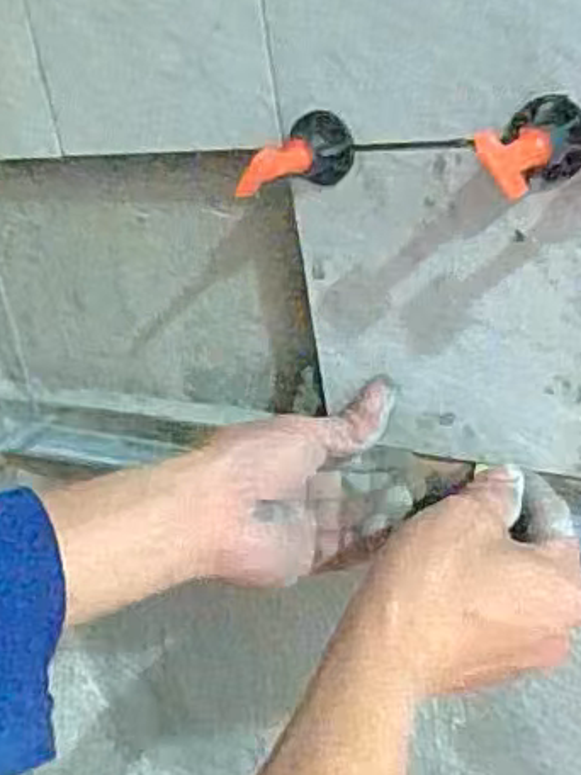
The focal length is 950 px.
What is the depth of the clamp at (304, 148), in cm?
40.3
